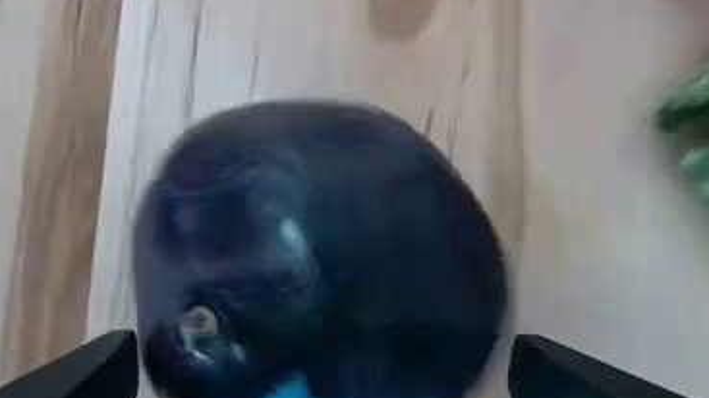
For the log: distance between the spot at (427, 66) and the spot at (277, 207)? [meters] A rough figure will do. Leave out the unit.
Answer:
0.07
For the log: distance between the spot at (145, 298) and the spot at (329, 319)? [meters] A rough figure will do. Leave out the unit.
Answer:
0.03
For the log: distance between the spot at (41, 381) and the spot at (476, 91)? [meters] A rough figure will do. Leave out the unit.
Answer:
0.11
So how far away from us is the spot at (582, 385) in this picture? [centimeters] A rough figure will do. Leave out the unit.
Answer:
9
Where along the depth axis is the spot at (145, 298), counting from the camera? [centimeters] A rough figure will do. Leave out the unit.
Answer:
10
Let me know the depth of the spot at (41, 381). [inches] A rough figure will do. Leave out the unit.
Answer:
3
